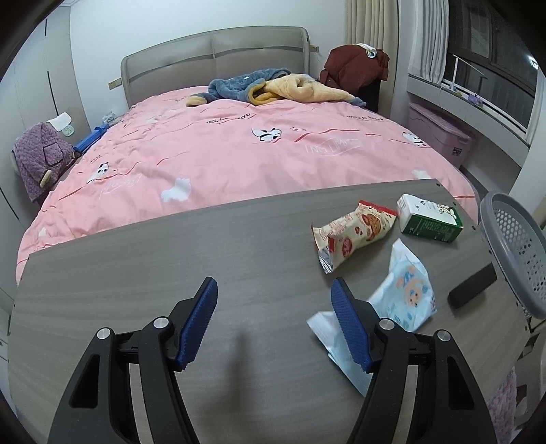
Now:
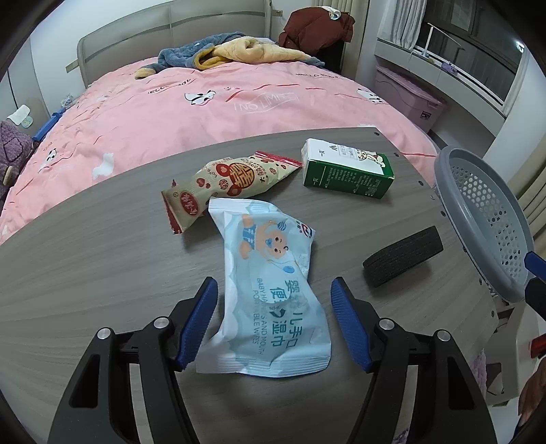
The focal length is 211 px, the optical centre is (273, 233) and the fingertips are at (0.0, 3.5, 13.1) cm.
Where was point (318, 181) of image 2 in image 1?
[413, 230]
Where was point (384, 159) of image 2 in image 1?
[454, 211]
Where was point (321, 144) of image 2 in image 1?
[414, 199]
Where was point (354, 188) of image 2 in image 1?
[436, 235]
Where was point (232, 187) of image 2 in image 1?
[372, 234]
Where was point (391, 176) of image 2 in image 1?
[461, 226]
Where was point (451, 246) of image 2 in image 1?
[499, 277]
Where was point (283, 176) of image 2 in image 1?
[392, 224]
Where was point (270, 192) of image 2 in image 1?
[384, 237]
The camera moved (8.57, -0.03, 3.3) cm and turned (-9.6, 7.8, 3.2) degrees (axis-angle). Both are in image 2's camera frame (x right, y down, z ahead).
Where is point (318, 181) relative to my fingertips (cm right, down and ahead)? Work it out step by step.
Same point in image 1: (413, 230)
Lens distortion: too large to triangulate
Depth by eye ≈ 17.6 cm
Right of the camera ≈ 3.9 cm
Down from the camera ≈ -4.5 cm
From the fingertips = (right, down, depth) - fingertips = (3.9, -4.5, 17.6) - (0.0, 3.5, 13.1) = (3.9, -8.0, 4.5) cm
Is that point where the fingertips would close? no
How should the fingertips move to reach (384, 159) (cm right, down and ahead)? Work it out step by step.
Same point in image 1: (454, 211)
Lens distortion: too large to triangulate
Depth by eye ≈ 17.0 cm
Right of the camera ≈ 10.4 cm
Down from the camera ≈ -7.0 cm
From the fingertips = (right, down, depth) - fingertips = (10.4, -7.0, 17.0) - (0.0, 3.5, 13.1) = (10.4, -10.5, 3.9) cm
Is that point where the fingertips would close? no
